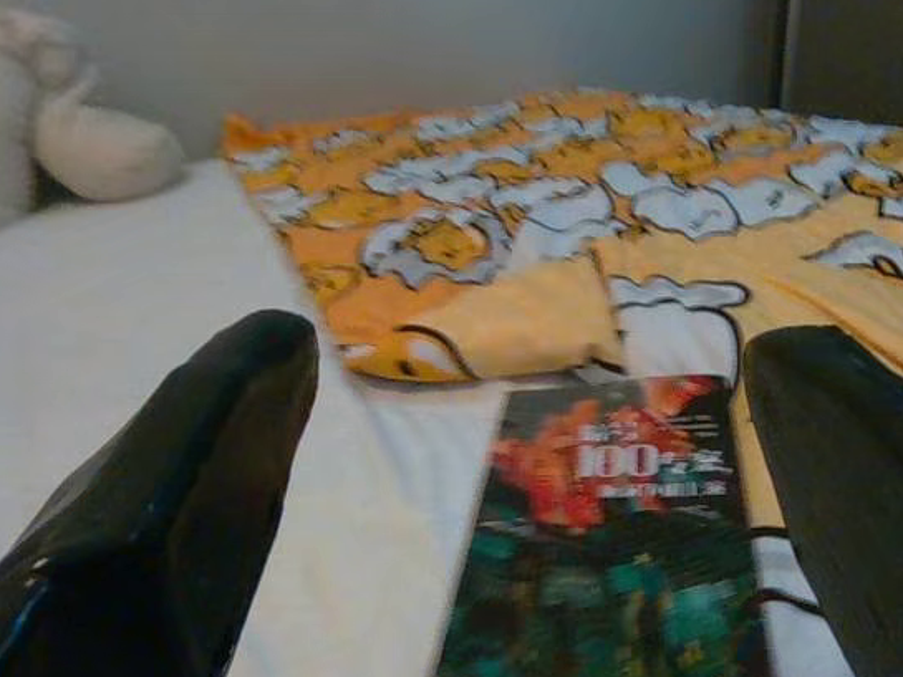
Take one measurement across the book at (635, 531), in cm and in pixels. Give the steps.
Physical size: about 14.1 cm
Endpoints: (473, 531), (746, 531)
Size in pixels = 746 - 473 = 273 px
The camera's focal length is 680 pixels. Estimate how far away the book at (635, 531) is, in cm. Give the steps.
Depth = focal length * physical size / size in pixels = 680 * 14.1 / 273 = 35.1 cm
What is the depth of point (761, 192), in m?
0.755
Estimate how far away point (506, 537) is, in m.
0.359
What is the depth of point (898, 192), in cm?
71.1
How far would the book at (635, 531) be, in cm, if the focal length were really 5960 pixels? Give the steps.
Depth = focal length * physical size / size in pixels = 5960 * 14.1 / 273 = 307.8 cm
